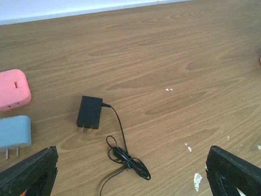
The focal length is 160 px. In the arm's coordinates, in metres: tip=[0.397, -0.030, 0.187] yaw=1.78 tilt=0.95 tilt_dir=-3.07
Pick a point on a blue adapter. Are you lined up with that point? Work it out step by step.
Blue adapter: at (14, 132)
Going straight down, the gripper lands at: (110, 174)
Offset right in the picture ≈ -0.139 m
Offset up in the picture ≈ 0.051 m
Picture right, in the arm's axes = (cos(yaw), sin(yaw)) = (cos(1.78), sin(1.78)) = (-0.208, 0.978)
Picture up, in the arm's axes = (-sin(yaw), cos(yaw)) = (-0.978, -0.208)
Move = offset right × picture right + offset up × picture up = -0.139 × (-0.208, 0.978) + 0.051 × (-0.978, -0.208) = (-0.021, -0.147) m
Target = tip + move = (0.397, -0.030) + (-0.021, -0.147) = (0.376, -0.177) m
Distance to move = √((-0.021)² + (-0.147)²) = 0.148 m
Lined up (within 0.02 m)? 0.148 ≥ 0.02, so no
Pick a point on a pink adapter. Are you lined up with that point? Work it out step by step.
Pink adapter: at (14, 90)
Going straight down, the gripper lands at: (110, 174)
Offset right in the picture ≈ -0.165 m
Offset up in the picture ≈ 0.123 m
Picture right, in the arm's axes = (cos(yaw), sin(yaw)) = (cos(1.78), sin(1.78)) = (-0.208, 0.978)
Picture up, in the arm's axes = (-sin(yaw), cos(yaw)) = (-0.978, -0.208)
Move = offset right × picture right + offset up × picture up = -0.165 × (-0.208, 0.978) + 0.123 × (-0.978, -0.208) = (-0.086, -0.187) m
Target = tip + move = (0.397, -0.030) + (-0.086, -0.187) = (0.311, -0.217) m
Distance to move = √((-0.086)² + (-0.187)²) = 0.206 m
Lined up (within 0.02 m)? 0.206 ≥ 0.02, so no
